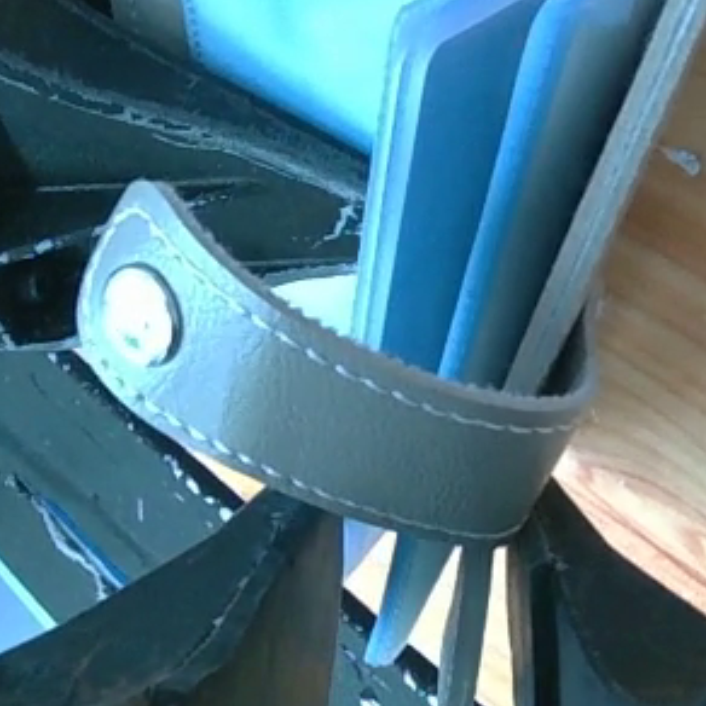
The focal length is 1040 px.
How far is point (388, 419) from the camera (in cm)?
9.9
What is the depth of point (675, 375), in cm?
17.7
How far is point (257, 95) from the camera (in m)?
0.162
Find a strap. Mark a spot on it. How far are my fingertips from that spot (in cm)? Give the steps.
Where the fingertips would meet: at (421, 478), depth ≈ 14.9 cm
Strap: at (412, 453), depth ≈ 10.1 cm
Forward = object depth − fingertip depth = 10.1 − 14.9 = -4.8 cm
Right of the fingertips ≈ 0.1 cm
Down from the fingertips ≈ -0.8 cm
Distance = √(forward² + right² + down²) = √((-4.8)² + 0.1² + (-0.8)²) = 4.9 cm
